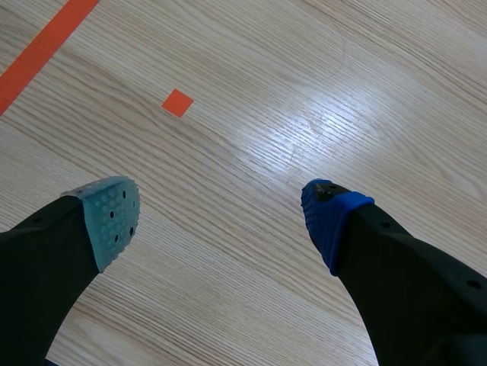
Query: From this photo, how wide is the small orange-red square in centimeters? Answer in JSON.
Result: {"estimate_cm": 2}
